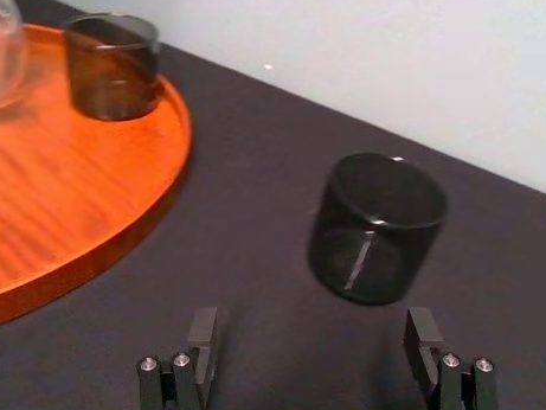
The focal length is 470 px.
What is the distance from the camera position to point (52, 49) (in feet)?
1.399

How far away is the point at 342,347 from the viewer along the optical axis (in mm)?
231

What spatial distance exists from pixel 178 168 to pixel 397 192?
0.137 metres

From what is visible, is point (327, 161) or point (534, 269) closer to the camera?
point (534, 269)

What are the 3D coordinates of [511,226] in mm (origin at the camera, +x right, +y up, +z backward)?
(174, -16, -333)

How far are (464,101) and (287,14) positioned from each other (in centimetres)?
17.7

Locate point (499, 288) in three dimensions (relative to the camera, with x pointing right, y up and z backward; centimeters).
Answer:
(13.9, -5.1, -28.1)

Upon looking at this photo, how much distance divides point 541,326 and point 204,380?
20.7cm

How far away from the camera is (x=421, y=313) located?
0.170m

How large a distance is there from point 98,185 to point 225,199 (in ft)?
0.258

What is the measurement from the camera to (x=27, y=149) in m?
0.311

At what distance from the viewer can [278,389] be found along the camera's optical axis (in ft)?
0.687

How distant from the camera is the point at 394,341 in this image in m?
0.238

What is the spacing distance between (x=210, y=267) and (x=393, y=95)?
0.246 meters

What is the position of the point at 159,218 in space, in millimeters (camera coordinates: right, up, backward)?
(-67, -8, -279)

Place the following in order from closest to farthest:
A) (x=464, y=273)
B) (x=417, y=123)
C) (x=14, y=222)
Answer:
(x=14, y=222) → (x=464, y=273) → (x=417, y=123)

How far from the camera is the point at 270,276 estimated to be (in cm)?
26.1

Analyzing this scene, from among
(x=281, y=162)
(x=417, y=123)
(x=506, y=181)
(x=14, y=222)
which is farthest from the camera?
(x=417, y=123)

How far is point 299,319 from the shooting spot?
24.1 cm

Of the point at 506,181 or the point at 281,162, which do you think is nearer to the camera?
the point at 281,162

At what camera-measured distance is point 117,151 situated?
0.325 meters

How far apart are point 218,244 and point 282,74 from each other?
239 mm

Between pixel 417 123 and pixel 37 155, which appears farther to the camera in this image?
pixel 417 123
